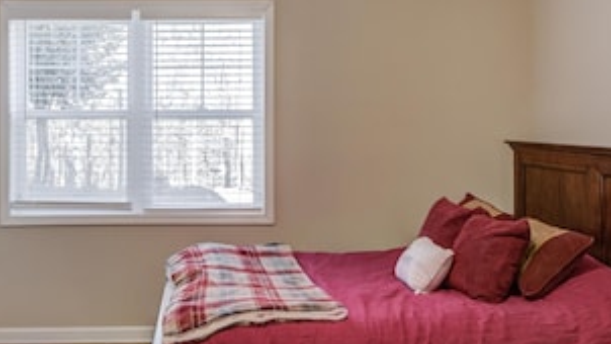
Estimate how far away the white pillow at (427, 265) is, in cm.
270.5
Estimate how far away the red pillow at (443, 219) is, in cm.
304.5
